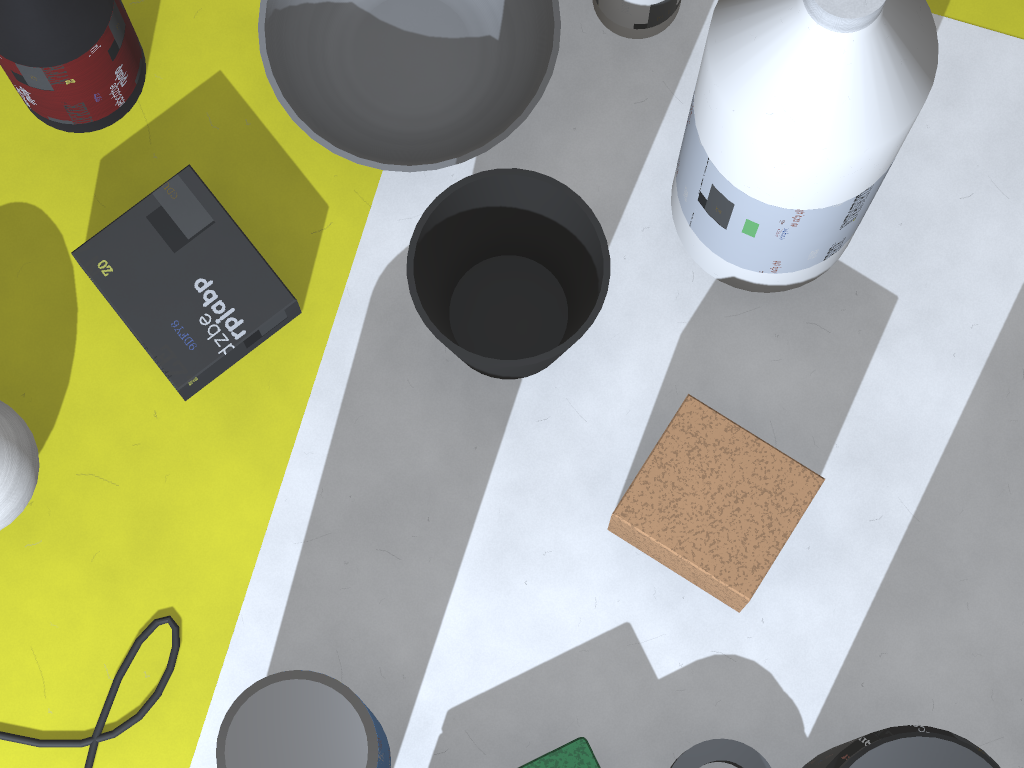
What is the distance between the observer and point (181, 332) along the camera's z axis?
1182 mm

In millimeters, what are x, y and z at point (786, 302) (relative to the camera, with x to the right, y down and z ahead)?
(128, -38, 1214)

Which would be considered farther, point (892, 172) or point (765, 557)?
point (892, 172)

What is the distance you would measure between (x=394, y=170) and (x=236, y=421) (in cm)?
13.8

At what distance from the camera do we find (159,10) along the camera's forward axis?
124.0 cm

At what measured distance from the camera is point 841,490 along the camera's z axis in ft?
3.930

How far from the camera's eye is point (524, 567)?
1191mm

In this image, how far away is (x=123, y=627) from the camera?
3.892ft

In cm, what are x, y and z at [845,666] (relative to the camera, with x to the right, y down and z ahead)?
(15.1, 12.8, 118.3)

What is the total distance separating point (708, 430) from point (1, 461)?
31.0 cm

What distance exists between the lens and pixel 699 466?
1145 mm

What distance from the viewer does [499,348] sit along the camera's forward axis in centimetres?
120.6

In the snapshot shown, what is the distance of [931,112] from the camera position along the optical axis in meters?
1.231

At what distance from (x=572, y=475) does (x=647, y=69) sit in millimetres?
197

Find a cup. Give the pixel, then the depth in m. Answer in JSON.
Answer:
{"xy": [508, 270], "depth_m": 1.212}

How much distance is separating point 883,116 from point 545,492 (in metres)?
0.294

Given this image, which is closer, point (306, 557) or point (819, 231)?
point (819, 231)
